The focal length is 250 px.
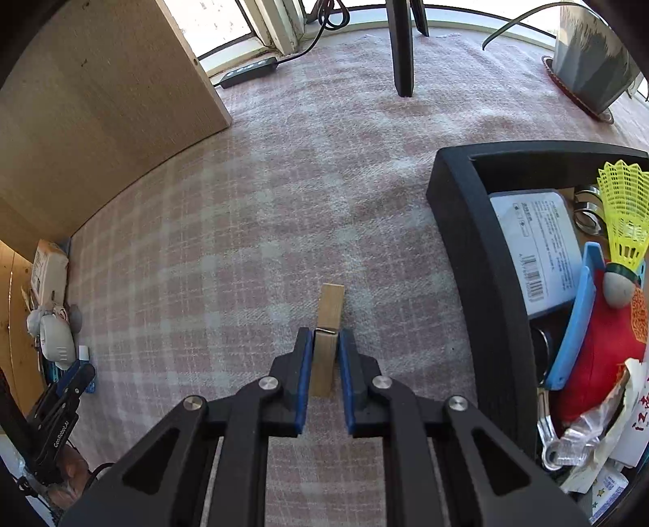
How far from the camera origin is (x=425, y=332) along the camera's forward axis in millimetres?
124

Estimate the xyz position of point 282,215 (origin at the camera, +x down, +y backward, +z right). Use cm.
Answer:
(-3.5, -15.4, -2.7)

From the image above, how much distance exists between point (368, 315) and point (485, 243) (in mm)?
72

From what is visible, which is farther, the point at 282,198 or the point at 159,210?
the point at 159,210

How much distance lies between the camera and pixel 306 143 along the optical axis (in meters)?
0.164

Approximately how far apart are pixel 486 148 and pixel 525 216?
0.141 feet

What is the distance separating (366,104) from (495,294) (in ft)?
0.542

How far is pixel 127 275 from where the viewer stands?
0.575 ft

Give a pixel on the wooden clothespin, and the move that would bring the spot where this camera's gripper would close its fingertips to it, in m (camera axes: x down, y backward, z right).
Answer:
(327, 337), offset (-0.005, 0.015, 0.000)

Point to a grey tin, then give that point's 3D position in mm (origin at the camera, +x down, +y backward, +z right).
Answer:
(538, 247), at (-11, -95, 111)

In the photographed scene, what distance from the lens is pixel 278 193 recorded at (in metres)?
0.159

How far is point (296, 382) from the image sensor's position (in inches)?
3.13

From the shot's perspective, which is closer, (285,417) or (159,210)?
(285,417)

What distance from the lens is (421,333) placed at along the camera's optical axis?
12.4 cm

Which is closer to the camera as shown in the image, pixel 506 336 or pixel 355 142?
pixel 506 336

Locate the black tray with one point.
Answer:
(475, 260)

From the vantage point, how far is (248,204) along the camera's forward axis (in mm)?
161

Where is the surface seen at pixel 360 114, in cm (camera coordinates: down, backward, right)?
(-11.8, -16.2, 2.6)

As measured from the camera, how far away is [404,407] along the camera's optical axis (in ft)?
0.215

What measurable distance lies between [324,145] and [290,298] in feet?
0.353
